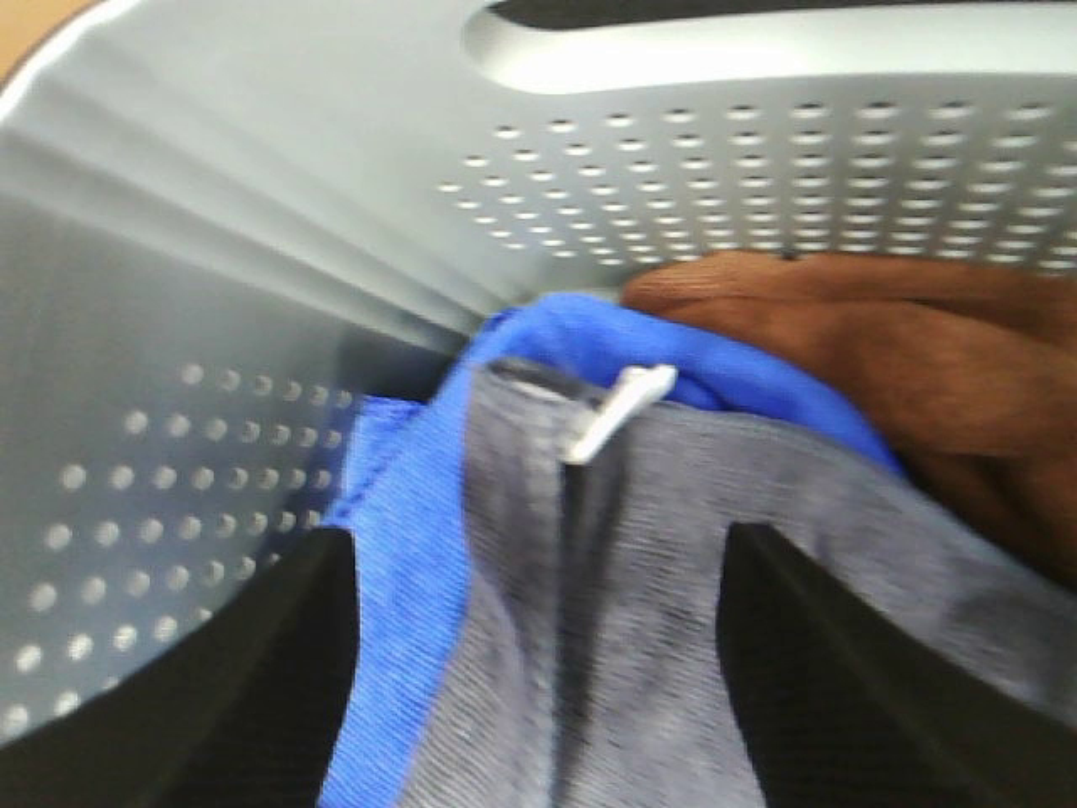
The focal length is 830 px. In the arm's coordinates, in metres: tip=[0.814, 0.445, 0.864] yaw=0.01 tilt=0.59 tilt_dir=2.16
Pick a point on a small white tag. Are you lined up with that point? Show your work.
Small white tag: at (613, 408)
Spot straight below the gripper: (607, 555)
Error right in the picture ≈ 0.005 m
Error up in the picture ≈ 0.027 m
Picture right, in the arm's axes = (cos(yaw), sin(yaw)) = (cos(0.01), sin(0.01)) = (1.000, 0.010)
Picture up, in the arm's axes = (-sin(yaw), cos(yaw)) = (-0.010, 1.000)
Move = error right * picture right + error up * picture up = 0.005 * (1.000, 0.010) + 0.027 * (-0.010, 1.000) = (0.005, 0.027) m
Goal = tip + move = (0.814, 0.445) + (0.005, 0.027) = (0.819, 0.472) m
Distance to move = sqrt(0.005^2 + 0.027^2) = 0.027 m
Lined up (within 0.02 m)? 0.027 >= 0.02, so no
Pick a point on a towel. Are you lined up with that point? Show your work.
Towel: at (640, 591)
Spot straight below the gripper: (607, 555)
Error right in the picture ≈ 0.006 m
Error up in the picture ≈ -0.008 m
Picture right, in the arm's axes = (cos(yaw), sin(yaw)) = (cos(0.01), sin(0.01)) = (1.000, 0.010)
Picture up, in the arm's axes = (-sin(yaw), cos(yaw)) = (-0.010, 1.000)
Move = error right * picture right + error up * picture up = 0.006 * (1.000, 0.010) + (-0.008) * (-0.010, 1.000) = (0.006, -0.008) m
Goal = tip + move = (0.814, 0.445) + (0.006, -0.008) = (0.820, 0.437) m
Distance to move = sqrt(0.006^2 + (-0.008)^2) = 0.010 m
Lined up (within 0.02 m)? 0.010 < 0.02, so yes
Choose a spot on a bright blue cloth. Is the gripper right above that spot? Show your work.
Bright blue cloth: at (404, 556)
Spot straight below the gripper: (607, 555)
Error right in the picture ≈ -0.044 m
Error up in the picture ≈ -0.003 m
Picture right, in the arm's axes = (cos(yaw), sin(yaw)) = (cos(0.01), sin(0.01)) = (1.000, 0.010)
Picture up, in the arm's axes = (-sin(yaw), cos(yaw)) = (-0.010, 1.000)
Move = error right * picture right + error up * picture up = -0.044 * (1.000, 0.010) + (-0.003) * (-0.010, 1.000) = (-0.044, -0.003) m
Goal = tip + move = (0.814, 0.445) + (-0.044, -0.003) = (0.770, 0.442) m
Distance to move = sqrt((-0.044)^2 + (-0.003)^2) = 0.044 m
Lined up (within 0.02 m)? 0.044 >= 0.02, so no
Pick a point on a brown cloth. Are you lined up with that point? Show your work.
Brown cloth: at (909, 354)
Spot straight below the gripper: (607, 555)
Error right in the picture ≈ 0.058 m
Error up in the picture ≈ 0.042 m
Picture right, in the arm's axes = (cos(yaw), sin(yaw)) = (cos(0.01), sin(0.01)) = (1.000, 0.010)
Picture up, in the arm's axes = (-sin(yaw), cos(yaw)) = (-0.010, 1.000)
Move = error right * picture right + error up * picture up = 0.058 * (1.000, 0.010) + 0.042 * (-0.010, 1.000) = (0.058, 0.043) m
Goal = tip + move = (0.814, 0.445) + (0.058, 0.043) = (0.872, 0.488) m
Distance to move = sqrt(0.058^2 + 0.043^2) = 0.072 m
Lined up (within 0.02 m)? 0.072 >= 0.02, so no
